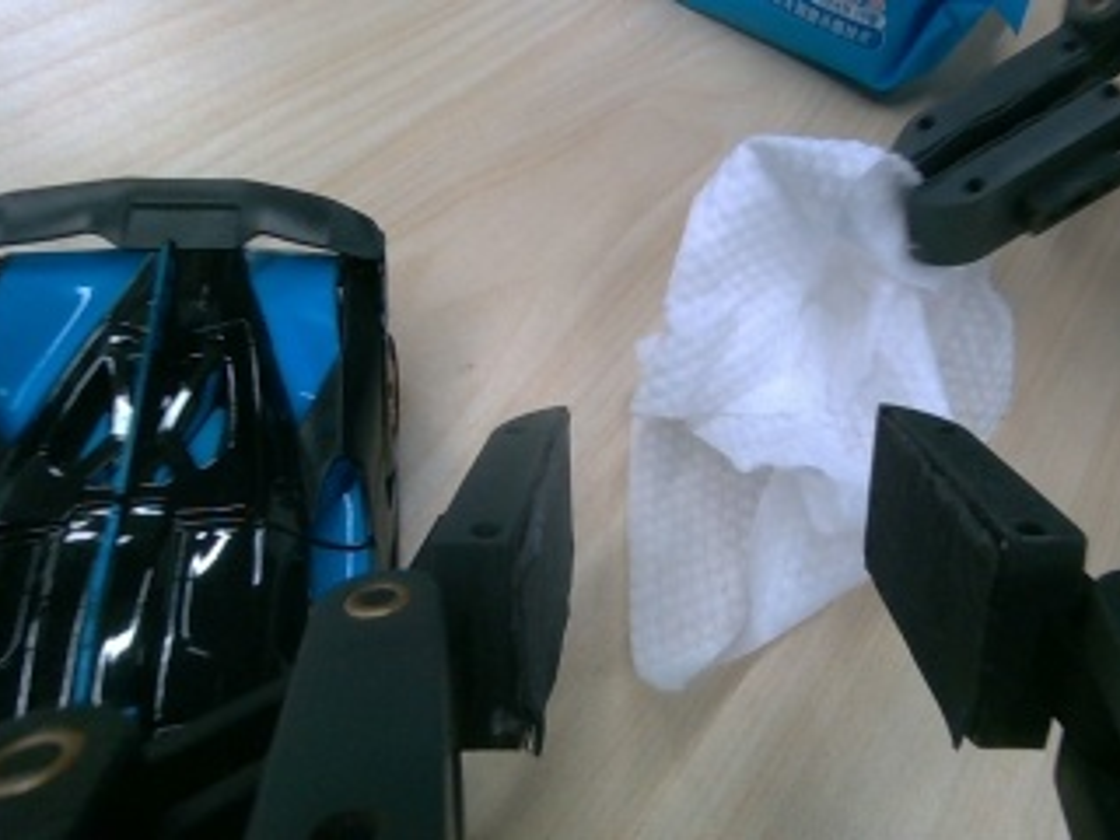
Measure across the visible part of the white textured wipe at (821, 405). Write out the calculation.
Real size ≈ 8.9 cm
Edges: (809, 612), (838, 141)
Size in the image = √((838 - 809)² + (612 - 141)²) = 472 px
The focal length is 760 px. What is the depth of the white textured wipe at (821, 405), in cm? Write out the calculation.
Distance from the camera = focal length × real size / size in the image = 760 × 8.9 / 472 = 14.3 cm
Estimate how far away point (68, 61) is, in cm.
17.7
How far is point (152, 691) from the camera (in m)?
0.10
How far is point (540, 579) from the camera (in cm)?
8.2
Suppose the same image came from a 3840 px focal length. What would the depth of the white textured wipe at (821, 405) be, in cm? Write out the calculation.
Distance from the camera = focal length × real size / size in the image = 3840 × 8.9 / 472 = 72.4 cm
